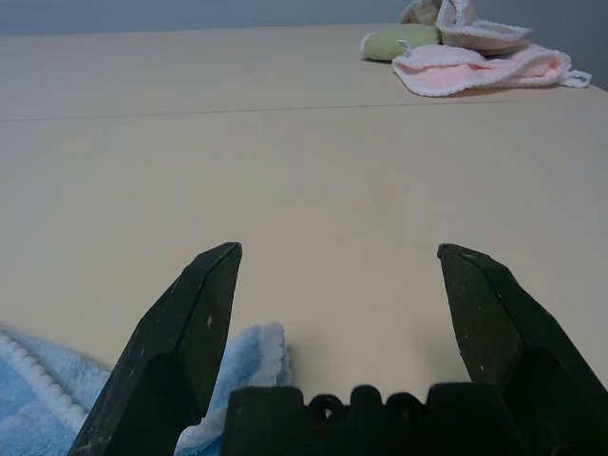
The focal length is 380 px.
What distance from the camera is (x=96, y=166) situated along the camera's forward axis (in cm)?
33.0

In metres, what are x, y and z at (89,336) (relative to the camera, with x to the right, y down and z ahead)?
(-0.103, 0.054, 0.181)

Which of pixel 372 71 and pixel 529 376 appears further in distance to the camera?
pixel 372 71

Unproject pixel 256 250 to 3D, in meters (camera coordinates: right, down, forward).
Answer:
(-0.027, 0.015, 0.235)

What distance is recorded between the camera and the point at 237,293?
0.21m

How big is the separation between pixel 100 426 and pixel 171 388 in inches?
0.70

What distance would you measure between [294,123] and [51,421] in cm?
33.7

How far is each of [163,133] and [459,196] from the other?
0.29 meters

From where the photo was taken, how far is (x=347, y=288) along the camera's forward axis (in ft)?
0.68

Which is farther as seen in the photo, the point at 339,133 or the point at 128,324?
the point at 339,133

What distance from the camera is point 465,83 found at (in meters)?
0.46

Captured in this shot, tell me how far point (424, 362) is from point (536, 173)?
0.23 m

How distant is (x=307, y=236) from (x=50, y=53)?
0.76 meters

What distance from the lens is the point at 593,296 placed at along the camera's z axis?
20.2cm

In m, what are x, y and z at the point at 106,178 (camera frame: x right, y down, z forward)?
(-0.163, -0.041, 0.312)

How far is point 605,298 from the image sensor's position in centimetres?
20.0

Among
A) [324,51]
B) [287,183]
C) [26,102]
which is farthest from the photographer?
[324,51]

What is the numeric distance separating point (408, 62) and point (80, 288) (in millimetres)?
479

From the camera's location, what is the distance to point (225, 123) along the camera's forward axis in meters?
0.41

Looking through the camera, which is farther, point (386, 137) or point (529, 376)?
point (386, 137)

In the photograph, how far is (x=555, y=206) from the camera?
273 millimetres

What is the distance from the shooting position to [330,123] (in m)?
0.41

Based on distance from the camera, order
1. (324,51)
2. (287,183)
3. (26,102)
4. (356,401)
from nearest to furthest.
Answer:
(356,401) < (287,183) < (26,102) < (324,51)
